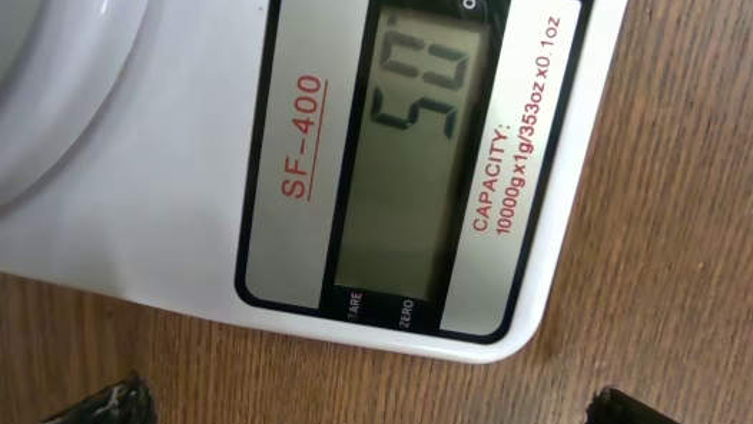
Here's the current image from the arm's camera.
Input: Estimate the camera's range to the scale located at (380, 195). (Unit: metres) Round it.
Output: 0.09 metres, roughly.
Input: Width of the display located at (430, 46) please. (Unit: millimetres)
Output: It's about 20 millimetres across.
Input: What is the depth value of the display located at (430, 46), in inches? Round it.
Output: Roughly 3 inches.
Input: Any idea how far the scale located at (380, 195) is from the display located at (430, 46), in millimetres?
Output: I get 28 millimetres.
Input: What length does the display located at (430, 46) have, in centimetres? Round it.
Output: Maybe 5 centimetres.
